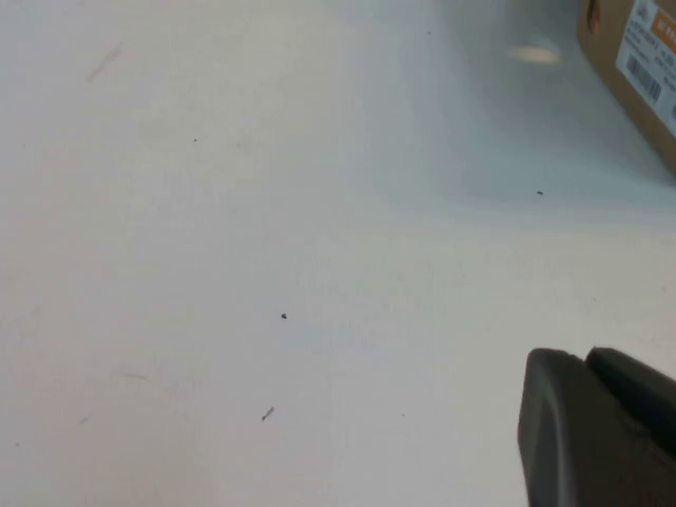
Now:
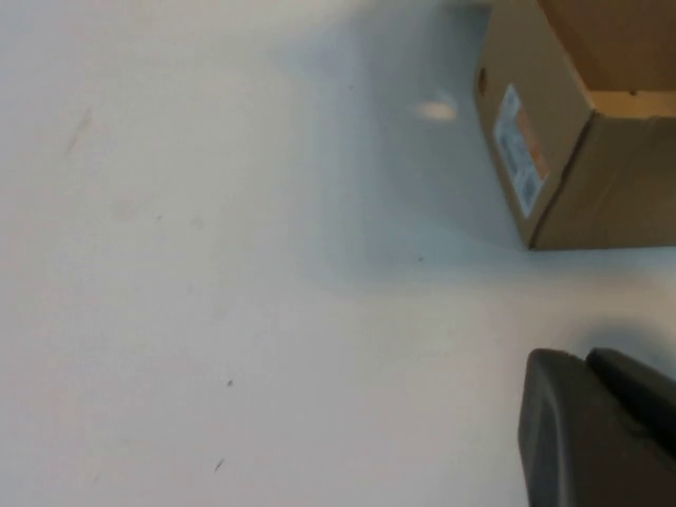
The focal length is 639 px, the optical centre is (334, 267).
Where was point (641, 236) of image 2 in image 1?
out of view
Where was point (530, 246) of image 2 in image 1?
out of view
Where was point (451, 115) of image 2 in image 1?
[554, 58]
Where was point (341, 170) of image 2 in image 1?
[423, 103]
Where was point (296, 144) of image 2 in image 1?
[365, 79]
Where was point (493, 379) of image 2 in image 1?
[667, 334]
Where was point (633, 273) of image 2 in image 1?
out of view
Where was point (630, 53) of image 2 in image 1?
out of view
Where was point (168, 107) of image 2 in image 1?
[212, 43]
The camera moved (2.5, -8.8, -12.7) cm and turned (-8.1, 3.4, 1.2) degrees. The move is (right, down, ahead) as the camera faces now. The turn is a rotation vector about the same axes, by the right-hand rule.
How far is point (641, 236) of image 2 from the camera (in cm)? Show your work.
Same point in image 1: out of view, so can't triangulate
Depth by eye ≈ 49.1 cm
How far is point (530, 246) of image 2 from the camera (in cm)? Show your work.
Same point in image 1: out of view, so can't triangulate
Depth by eye ≈ 49.2 cm
